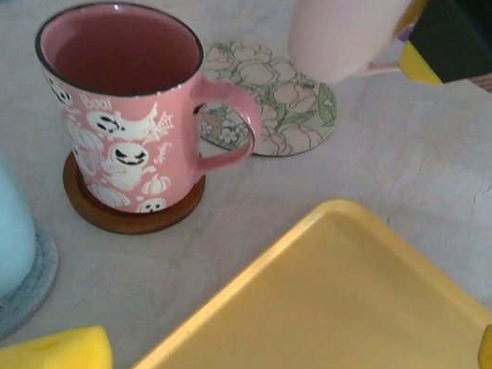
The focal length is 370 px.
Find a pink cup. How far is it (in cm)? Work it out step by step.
Position in the image: (122, 63)
Edge pixels: (69, 139), (202, 52)
Size in pixels = sqrt((202 - 69)^2 + (139 - 52)^2) = 159 px
True size: about 9.6 cm
Distance = focal length * true size / size in pixels = 370 * 9.6 / 159 = 22.3 cm
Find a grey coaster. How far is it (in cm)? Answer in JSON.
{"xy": [18, 305], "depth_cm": 22.9}
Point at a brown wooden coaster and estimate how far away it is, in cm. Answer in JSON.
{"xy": [105, 218], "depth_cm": 27.1}
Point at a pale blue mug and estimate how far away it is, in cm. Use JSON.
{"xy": [16, 238], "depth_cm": 20.2}
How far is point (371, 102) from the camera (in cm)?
43.8
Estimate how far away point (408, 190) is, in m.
0.372
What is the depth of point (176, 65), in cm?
23.5
